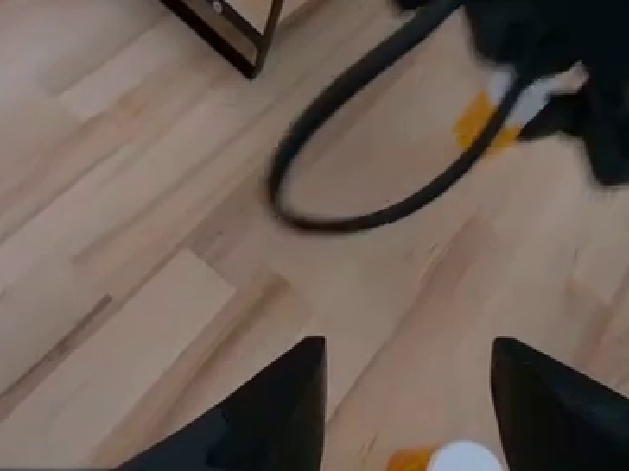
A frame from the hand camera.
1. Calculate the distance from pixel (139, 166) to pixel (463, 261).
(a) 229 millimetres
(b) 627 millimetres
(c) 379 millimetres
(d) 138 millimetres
(a)
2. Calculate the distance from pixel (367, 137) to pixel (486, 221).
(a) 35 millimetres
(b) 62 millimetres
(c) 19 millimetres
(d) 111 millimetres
(d)
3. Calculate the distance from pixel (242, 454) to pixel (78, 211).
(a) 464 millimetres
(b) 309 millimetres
(b)
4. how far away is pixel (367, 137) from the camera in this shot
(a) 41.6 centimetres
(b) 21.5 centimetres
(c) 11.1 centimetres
(a)
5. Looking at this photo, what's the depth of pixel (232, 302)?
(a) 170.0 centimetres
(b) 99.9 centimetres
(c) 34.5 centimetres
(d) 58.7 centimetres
(c)
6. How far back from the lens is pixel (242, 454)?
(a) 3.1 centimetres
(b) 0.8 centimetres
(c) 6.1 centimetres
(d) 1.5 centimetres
(c)
